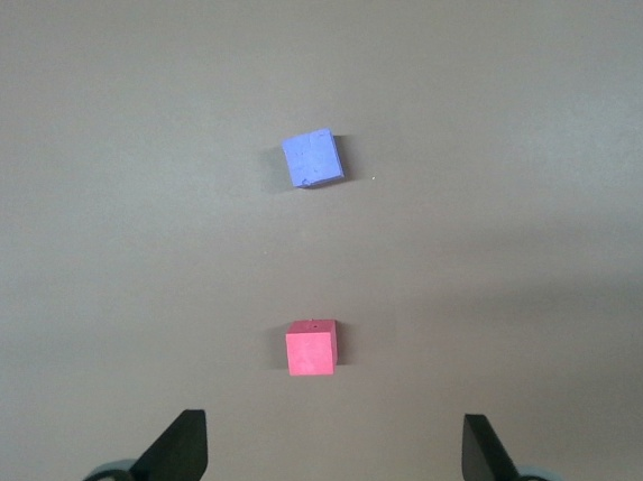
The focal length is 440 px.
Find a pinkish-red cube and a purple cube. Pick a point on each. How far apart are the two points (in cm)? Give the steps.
Pinkish-red cube: pixel (310, 336), depth ≈ 57.4 cm
Purple cube: pixel (312, 157), depth ≈ 53.6 cm
Offset in the image plane ≈ 22.7 cm
Depth offset = 57.4 − 53.6 = 3.8 cm
Straight-line distance = √(offset in the image plane² + depth offset²) = √(22.7² + 3.8²) = 23.0 cm
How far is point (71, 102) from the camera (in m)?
0.587
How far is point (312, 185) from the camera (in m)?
0.599
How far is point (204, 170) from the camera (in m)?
0.599
